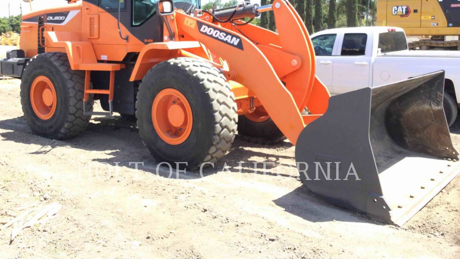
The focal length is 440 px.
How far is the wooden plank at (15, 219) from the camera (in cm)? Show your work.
Edge pixels: (1, 228), (34, 209)
Real span: about 33.9 cm
Apparent span = sqrt((34 - 1)^2 + (228 - 209)^2) = 38 px
Distance = focal length * real span / apparent span = 440 * 33.9 / 38 = 392.5 cm
